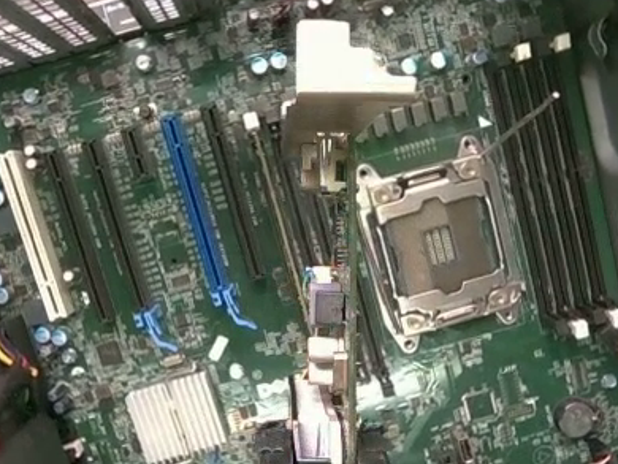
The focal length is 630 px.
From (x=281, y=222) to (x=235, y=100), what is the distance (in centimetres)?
6.5

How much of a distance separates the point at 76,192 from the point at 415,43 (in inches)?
7.38

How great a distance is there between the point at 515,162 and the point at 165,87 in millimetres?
183

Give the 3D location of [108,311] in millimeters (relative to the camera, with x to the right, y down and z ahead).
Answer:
(-102, 40, 313)

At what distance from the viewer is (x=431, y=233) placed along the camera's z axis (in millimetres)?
327

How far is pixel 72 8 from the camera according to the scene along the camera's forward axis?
9.77 inches

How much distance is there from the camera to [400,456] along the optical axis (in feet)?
1.107

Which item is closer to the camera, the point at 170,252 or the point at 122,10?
the point at 122,10

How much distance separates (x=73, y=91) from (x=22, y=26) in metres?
0.062

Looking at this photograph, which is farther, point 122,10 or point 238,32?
point 238,32

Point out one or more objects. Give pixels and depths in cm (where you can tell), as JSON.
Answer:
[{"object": "gpu", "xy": [320, 292]}, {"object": "motherboard", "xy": [144, 241], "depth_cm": 31.8}]

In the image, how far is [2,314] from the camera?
1.029 ft

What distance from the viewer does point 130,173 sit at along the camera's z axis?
1.032 ft

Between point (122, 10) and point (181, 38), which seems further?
point (181, 38)

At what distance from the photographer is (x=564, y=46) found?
309 mm

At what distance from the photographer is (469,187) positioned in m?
0.325

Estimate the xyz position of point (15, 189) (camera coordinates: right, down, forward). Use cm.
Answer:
(-14.3, -2.1, 29.9)

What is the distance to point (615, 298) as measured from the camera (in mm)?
339
